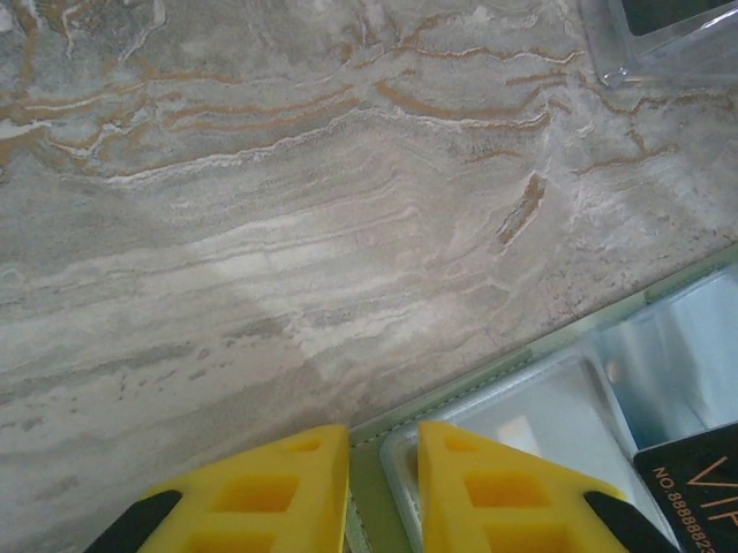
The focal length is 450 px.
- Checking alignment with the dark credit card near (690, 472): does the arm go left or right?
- right
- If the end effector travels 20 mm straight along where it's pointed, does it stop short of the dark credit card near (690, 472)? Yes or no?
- no
